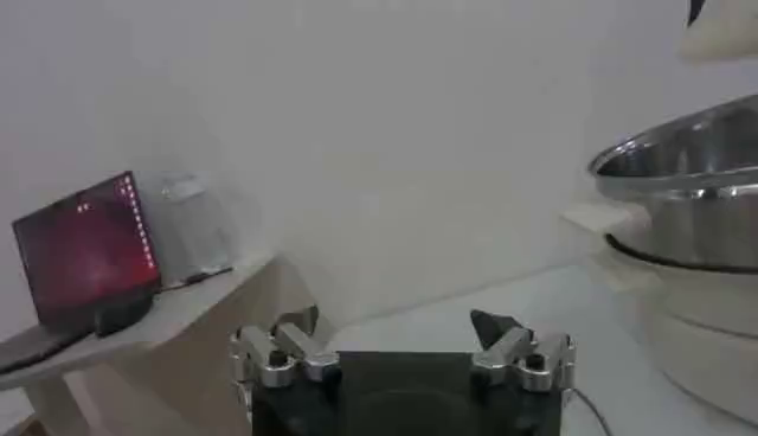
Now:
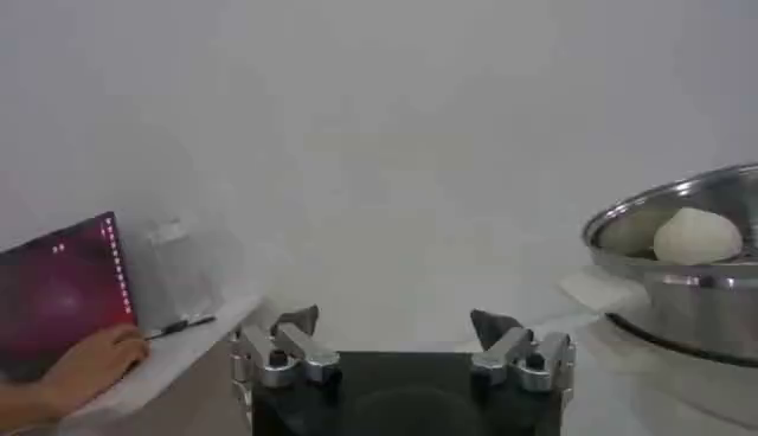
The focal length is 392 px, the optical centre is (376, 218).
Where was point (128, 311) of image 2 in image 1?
[151, 265]
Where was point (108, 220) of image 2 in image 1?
[127, 179]
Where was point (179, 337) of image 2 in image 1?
[199, 287]
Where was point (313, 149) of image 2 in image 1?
[321, 102]
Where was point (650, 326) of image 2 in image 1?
[651, 247]
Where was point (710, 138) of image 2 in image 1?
[732, 74]
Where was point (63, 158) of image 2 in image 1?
[80, 119]
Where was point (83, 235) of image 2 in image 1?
[104, 195]
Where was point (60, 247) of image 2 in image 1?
[85, 206]
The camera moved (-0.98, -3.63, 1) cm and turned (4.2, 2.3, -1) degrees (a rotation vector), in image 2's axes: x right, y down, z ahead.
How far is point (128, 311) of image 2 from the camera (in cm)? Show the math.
Match in image 1: (151, 265)
Lens distortion: small
Without the rotation = (151, 265) rotated by (-4.2, -2.3, 1) degrees = (126, 292)
Disparity in y = 292 - 311 = -19 px
Pixels from centre = 292 - 218 = 74 px
Depth = (focal length * move down - pixels from centre * move ahead) / disparity = (392 * (-3.63) - 74 * 1) / (-19) = (-1422.96 - 74) / (-19) = -1496.96 / (-19) = 78.8 cm
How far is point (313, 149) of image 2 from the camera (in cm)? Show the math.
Match in image 1: (321, 102)
Lens distortion: small
Without the rotation = (321, 102) rotated by (-4.2, -2.3, 1) degrees = (308, 131)
Disparity in y = 131 - 149 = -18 px
Pixels from centre = 131 - 218 = -87 px
Depth = (focal length * move down - pixels from centre * move ahead) / disparity = (392 * (-3.63) - (-87) * 1) / (-18) = (-1422.96 - (-87)) / (-18) = -1335.96 / (-18) = 74.2 cm
